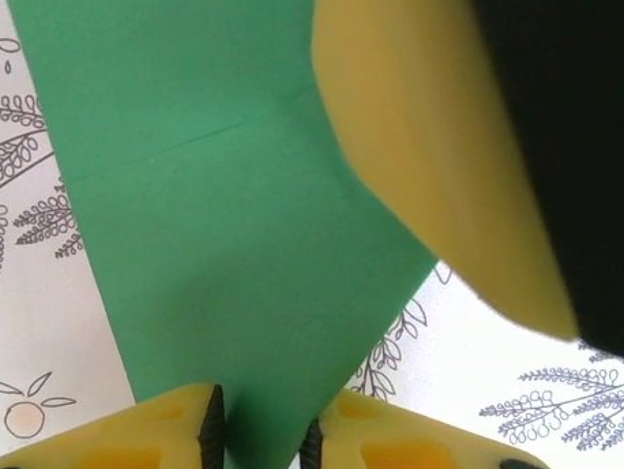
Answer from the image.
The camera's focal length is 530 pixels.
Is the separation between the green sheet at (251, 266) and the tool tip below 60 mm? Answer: Yes
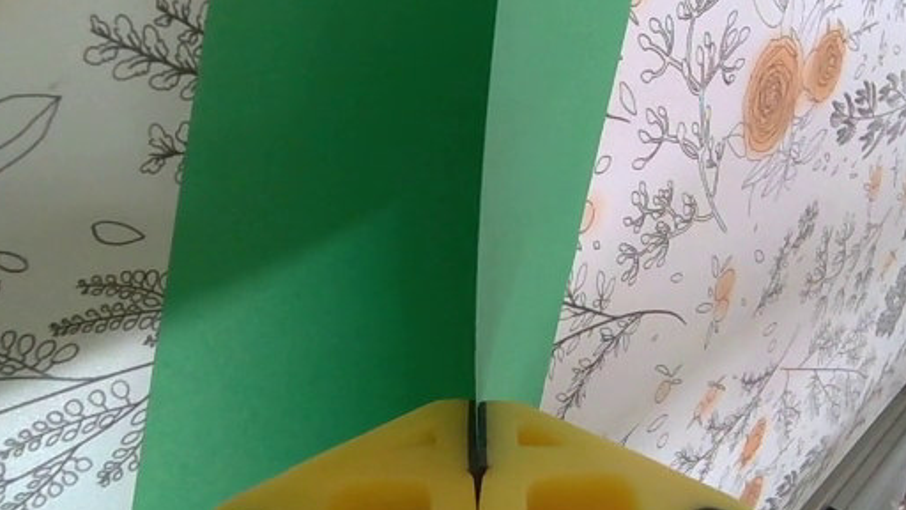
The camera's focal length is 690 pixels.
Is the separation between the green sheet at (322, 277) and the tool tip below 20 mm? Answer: No
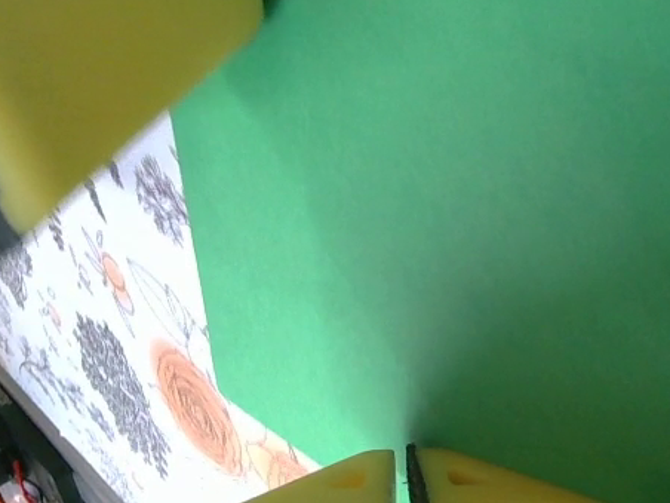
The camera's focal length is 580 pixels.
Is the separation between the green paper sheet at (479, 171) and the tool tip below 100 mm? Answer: Yes
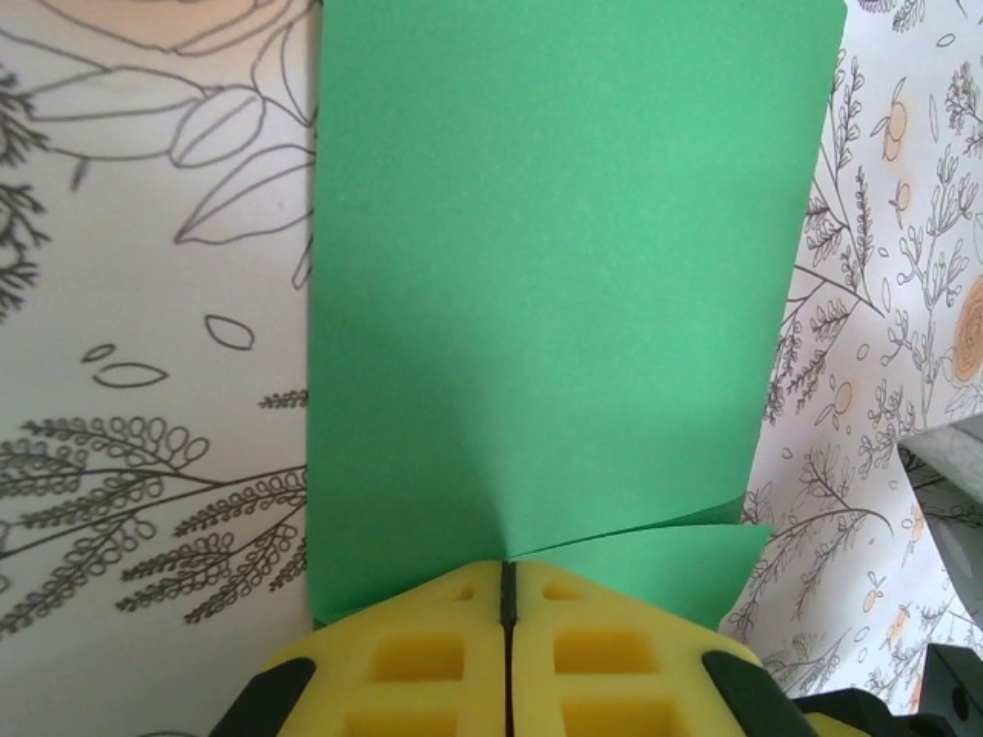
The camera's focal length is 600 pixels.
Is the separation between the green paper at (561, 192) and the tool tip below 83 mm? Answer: Yes
